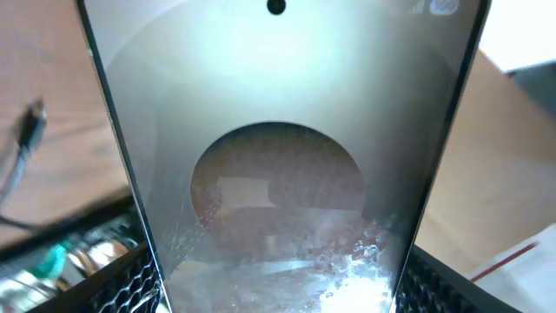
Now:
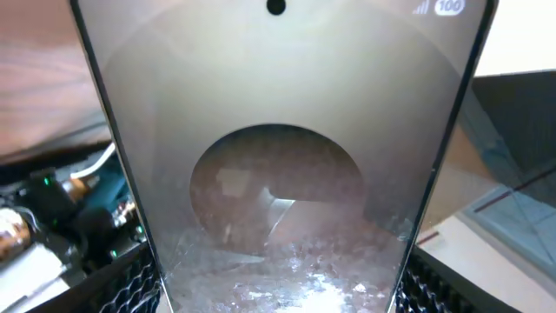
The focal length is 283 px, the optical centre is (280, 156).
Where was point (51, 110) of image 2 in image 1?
hidden
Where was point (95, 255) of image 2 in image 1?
hidden
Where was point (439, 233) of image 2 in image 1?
[535, 244]
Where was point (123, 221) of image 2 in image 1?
hidden
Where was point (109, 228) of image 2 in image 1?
hidden
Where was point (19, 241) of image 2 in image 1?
hidden
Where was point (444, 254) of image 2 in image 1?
[548, 270]
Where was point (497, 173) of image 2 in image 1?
out of view
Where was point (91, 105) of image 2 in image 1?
hidden
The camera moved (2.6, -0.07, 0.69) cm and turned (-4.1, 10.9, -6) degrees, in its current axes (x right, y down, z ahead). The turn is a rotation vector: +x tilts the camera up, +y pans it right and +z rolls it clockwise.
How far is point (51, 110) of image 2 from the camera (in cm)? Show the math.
Same point in image 1: hidden, so can't triangulate
Depth by eye: about 33.2 cm
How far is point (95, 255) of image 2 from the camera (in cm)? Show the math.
Same point in image 1: hidden, so can't triangulate
Depth by eye: about 40.8 cm
